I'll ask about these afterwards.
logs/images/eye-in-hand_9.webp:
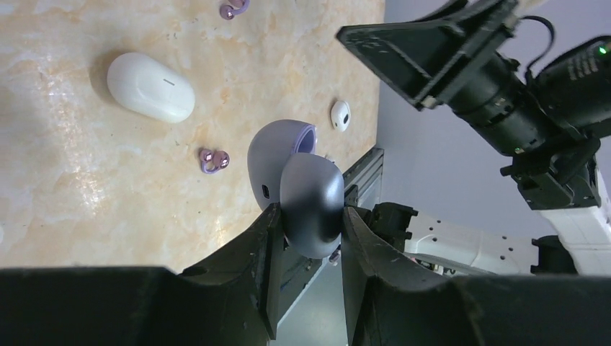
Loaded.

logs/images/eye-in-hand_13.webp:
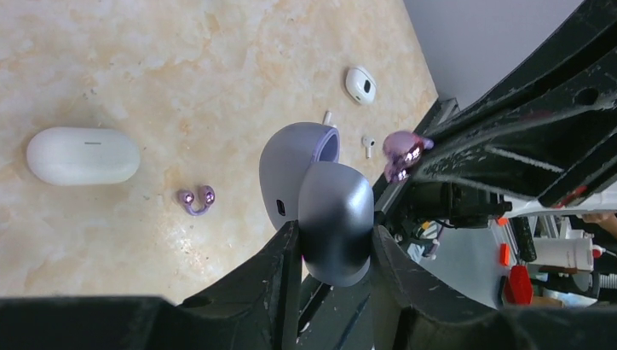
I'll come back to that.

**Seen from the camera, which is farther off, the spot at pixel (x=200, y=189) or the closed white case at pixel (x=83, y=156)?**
the spot at pixel (x=200, y=189)

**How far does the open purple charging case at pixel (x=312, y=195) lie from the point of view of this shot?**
~4.9 inches

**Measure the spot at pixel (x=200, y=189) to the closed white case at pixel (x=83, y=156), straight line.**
~4.0 inches

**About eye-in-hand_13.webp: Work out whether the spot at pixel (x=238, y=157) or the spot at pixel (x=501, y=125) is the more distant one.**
the spot at pixel (x=238, y=157)

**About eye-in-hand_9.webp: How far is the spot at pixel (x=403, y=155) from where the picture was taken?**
~33.7 inches

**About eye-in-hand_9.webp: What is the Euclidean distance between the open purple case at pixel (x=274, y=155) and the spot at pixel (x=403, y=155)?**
~30.3 inches

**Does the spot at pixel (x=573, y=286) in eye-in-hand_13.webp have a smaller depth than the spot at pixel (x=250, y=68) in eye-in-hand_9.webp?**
no

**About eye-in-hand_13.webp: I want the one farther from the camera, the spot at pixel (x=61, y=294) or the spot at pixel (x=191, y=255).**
the spot at pixel (x=191, y=255)

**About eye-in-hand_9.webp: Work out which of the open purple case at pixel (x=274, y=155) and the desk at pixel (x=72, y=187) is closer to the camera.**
the open purple case

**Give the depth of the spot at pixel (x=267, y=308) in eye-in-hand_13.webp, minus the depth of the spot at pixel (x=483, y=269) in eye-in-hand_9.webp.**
-16.7 inches

